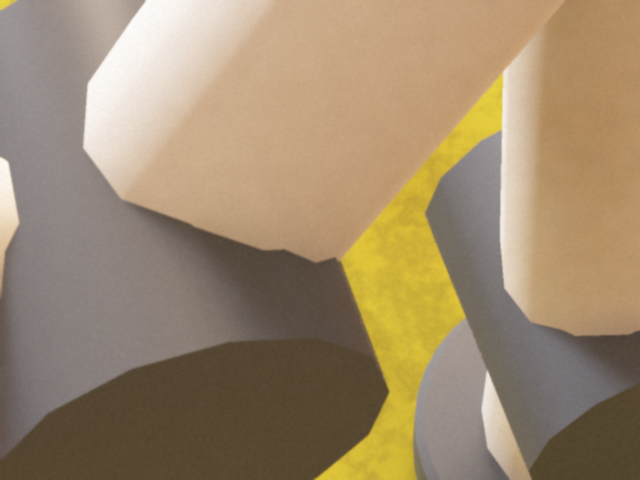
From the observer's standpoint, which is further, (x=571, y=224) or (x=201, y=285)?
(x=571, y=224)

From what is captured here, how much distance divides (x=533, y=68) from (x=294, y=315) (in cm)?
13.4

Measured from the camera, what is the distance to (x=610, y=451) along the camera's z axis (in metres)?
0.707

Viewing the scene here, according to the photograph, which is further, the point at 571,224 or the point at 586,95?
the point at 571,224

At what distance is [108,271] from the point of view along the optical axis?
464 mm

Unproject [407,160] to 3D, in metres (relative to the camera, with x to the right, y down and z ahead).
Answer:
(0.022, -0.020, 0.476)

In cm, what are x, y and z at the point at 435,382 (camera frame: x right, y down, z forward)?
(5.1, 6.3, 83.9)

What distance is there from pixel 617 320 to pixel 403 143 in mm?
216

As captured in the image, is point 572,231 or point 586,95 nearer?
point 586,95

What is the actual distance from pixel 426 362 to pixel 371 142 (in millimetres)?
430

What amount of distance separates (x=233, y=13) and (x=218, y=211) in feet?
0.164

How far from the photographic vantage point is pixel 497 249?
708 millimetres

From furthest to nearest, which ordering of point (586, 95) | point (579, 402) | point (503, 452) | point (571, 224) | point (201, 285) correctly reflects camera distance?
1. point (503, 452)
2. point (579, 402)
3. point (571, 224)
4. point (586, 95)
5. point (201, 285)

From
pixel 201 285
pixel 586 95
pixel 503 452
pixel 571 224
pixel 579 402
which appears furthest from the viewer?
pixel 503 452

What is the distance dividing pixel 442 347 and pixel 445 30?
0.418 m

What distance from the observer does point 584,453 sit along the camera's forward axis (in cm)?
70.0

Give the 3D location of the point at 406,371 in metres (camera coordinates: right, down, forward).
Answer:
(0.040, 0.061, 0.881)

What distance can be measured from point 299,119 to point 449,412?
395 millimetres

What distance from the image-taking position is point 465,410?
831mm

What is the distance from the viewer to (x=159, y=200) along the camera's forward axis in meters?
0.471

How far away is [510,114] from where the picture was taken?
600 millimetres

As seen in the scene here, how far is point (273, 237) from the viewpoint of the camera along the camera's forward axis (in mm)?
474

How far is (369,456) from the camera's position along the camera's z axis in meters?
0.859
